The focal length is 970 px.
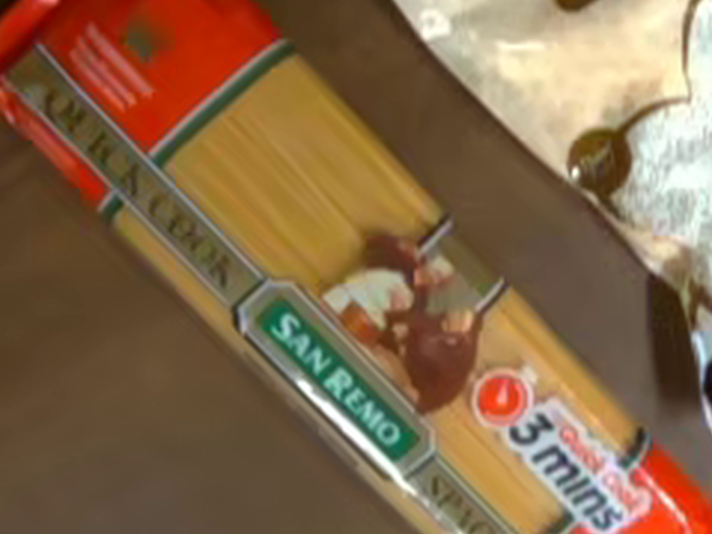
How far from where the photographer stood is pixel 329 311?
0.323 metres

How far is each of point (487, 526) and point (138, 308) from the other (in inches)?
5.74

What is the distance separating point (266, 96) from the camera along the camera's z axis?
1.043ft

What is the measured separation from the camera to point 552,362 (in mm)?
327

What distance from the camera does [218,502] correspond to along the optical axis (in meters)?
0.375

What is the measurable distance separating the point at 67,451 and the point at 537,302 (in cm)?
18.1

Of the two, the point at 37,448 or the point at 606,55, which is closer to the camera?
the point at 606,55

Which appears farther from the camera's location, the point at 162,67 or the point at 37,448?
the point at 37,448

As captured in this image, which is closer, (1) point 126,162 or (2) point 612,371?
(1) point 126,162

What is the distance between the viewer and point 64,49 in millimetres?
321

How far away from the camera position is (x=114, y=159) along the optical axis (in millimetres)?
323

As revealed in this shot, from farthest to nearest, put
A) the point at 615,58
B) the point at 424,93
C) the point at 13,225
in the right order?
the point at 13,225 > the point at 424,93 > the point at 615,58

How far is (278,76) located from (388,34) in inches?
1.76

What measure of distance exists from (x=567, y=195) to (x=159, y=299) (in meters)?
0.150

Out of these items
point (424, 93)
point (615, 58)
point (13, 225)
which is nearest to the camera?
point (615, 58)

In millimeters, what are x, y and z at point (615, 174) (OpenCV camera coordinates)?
(89, -32, 325)

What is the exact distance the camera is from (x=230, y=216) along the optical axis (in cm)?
32.2

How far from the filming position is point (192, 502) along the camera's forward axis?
37.6cm

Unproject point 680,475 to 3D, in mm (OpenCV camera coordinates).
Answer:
(117, 76, 334)

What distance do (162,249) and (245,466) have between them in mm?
92

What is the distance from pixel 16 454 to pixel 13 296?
5.9cm

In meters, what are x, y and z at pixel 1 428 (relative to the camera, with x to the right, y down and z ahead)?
(-0.125, 0.059, 0.380)

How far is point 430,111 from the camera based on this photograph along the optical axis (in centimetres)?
34.1
